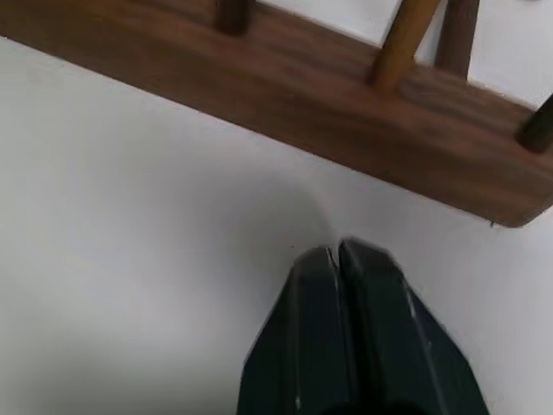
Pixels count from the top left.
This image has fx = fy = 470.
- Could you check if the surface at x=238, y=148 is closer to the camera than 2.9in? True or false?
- false
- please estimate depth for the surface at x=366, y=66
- 4.3in
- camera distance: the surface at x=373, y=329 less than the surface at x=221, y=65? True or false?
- true
